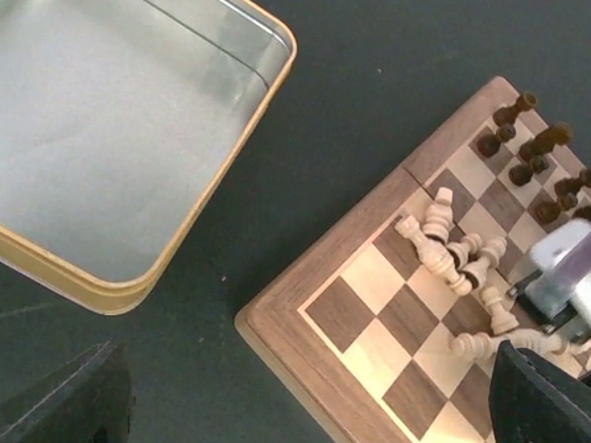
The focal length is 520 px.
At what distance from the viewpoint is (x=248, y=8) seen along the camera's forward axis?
29.6 centimetres

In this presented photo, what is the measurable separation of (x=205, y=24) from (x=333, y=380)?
22.7 cm

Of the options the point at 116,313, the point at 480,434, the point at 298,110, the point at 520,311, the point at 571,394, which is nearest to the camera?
the point at 571,394

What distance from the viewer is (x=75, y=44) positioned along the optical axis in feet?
1.02

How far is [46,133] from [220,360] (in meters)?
0.16

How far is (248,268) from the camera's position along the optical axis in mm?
300

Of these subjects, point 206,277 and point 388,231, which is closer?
point 206,277

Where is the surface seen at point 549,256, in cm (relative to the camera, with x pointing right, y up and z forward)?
(10.7, -1.5, 21.4)

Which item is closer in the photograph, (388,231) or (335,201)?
(388,231)

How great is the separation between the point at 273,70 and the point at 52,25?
13.7cm

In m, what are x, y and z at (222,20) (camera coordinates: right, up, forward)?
(-0.045, 0.124, 0.314)

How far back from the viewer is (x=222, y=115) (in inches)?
12.79

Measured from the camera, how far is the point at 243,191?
31.6 centimetres

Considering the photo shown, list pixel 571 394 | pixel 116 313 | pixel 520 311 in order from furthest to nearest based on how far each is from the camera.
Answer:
1. pixel 520 311
2. pixel 116 313
3. pixel 571 394

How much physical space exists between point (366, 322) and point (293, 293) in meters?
0.04

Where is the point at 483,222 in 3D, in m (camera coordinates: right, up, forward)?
(0.125, 0.000, 0.340)

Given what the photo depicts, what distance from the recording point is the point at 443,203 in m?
0.32

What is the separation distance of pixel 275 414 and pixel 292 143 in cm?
16.6

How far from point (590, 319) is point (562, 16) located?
1.395 ft

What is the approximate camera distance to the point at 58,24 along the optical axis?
31.3 cm

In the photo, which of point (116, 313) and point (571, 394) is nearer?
point (571, 394)

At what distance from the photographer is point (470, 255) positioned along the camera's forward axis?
0.32m

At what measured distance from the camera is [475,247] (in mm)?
315
